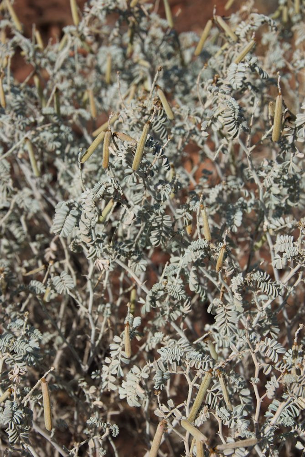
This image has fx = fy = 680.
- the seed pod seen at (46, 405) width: 0.4 cm
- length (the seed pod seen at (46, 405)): 2.9 cm
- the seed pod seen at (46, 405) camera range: 36.6 cm
